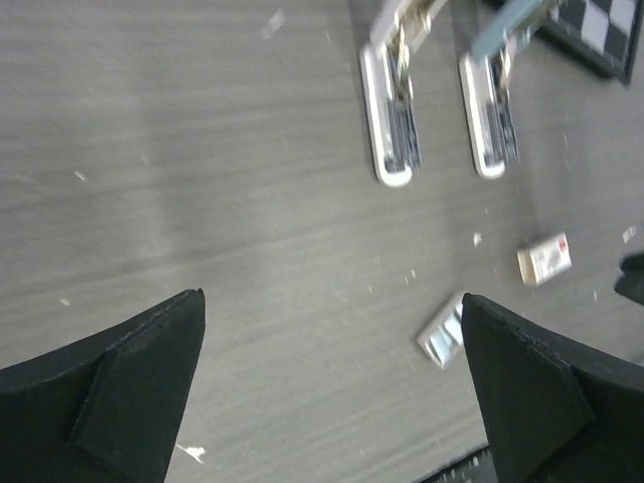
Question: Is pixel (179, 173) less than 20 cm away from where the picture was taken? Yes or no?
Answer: No

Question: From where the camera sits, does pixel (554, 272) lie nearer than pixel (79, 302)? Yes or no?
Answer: No

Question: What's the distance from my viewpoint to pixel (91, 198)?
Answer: 25.3 cm

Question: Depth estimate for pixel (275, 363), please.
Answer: 30.6 cm

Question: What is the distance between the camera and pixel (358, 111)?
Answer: 32.3 cm

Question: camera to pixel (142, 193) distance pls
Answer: 26.5 cm

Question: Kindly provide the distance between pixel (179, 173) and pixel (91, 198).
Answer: 5.2 cm

